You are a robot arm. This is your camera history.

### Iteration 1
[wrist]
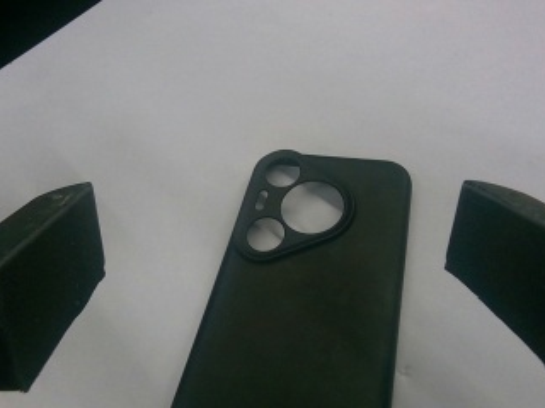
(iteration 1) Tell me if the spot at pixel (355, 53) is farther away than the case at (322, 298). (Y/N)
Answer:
Y
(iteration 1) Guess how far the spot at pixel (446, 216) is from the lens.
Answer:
6.7 inches

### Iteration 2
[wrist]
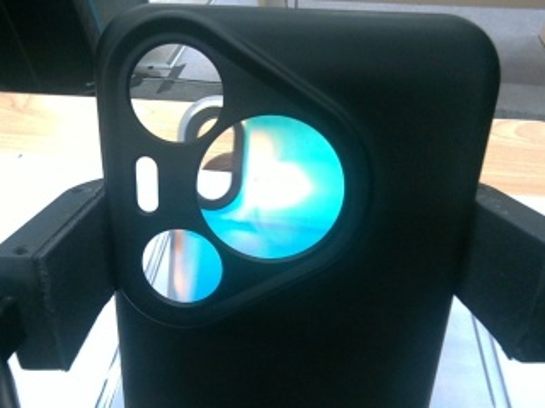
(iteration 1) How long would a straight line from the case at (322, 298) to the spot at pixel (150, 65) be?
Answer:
9.1 inches
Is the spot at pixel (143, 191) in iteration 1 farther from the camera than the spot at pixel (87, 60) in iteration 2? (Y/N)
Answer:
N
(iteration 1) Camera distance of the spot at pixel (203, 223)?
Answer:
7.5 inches
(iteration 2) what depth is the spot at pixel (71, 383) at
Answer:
6.2 inches
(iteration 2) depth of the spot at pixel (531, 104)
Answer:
56.6 inches
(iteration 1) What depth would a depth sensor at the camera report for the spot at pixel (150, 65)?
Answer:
11.2 inches
